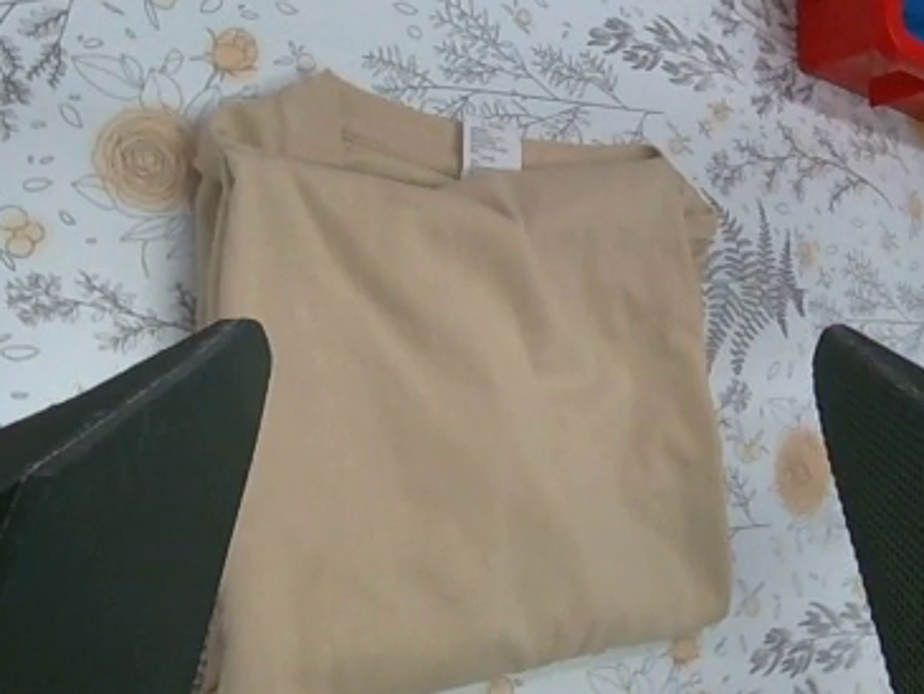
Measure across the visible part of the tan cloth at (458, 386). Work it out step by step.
Physical size ≈ 22.6 cm
Edges: (445, 119), (473, 680)
Apparent size = √((473 - 445)² + (680 - 119)²) = 562 px
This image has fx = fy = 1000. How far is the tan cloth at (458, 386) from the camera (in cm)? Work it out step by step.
Depth = focal length × physical size / apparent size = 1000 × 22.6 / 562 = 40.2 cm
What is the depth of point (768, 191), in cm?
55.6
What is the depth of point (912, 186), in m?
0.64
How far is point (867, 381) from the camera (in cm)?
12.5
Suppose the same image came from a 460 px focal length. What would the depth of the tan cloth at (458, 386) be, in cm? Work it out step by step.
Depth = focal length × physical size / apparent size = 460 × 22.6 / 562 = 18.5 cm
